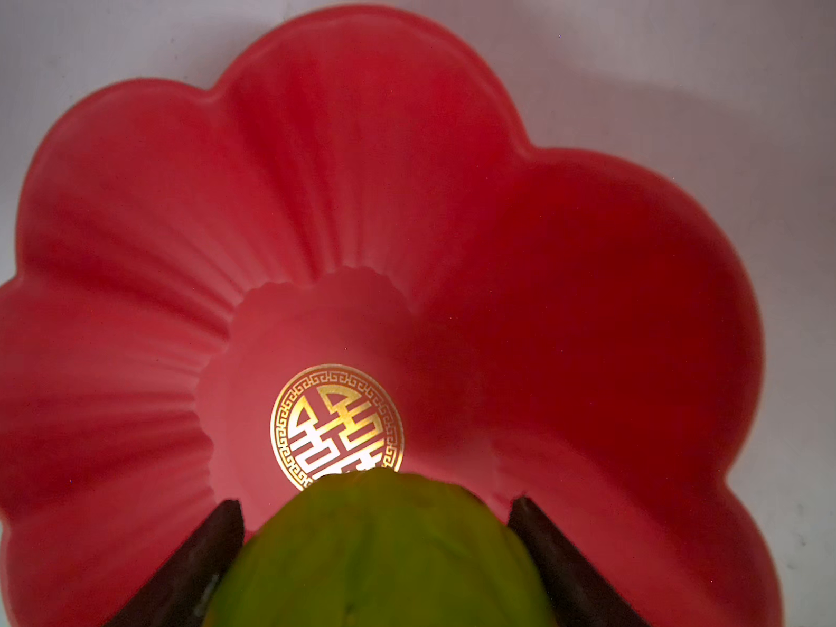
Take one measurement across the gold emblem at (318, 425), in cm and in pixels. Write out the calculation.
True size ~ 5.8 cm
Edge pixels: (271, 435), (396, 409)
Size in the image = sqrt((396 - 271)**2 + (435 - 409)**2) = 128 px
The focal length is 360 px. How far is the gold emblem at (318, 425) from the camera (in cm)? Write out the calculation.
Distance = focal length * true size / size in the image = 360 * 5.8 / 128 = 16.3 cm
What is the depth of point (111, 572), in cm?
14.9
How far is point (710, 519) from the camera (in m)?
0.088
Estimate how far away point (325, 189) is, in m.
0.122
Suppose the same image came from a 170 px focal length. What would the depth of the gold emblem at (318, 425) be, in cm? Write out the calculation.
Distance = focal length * true size / size in the image = 170 * 5.8 / 128 = 7.7 cm
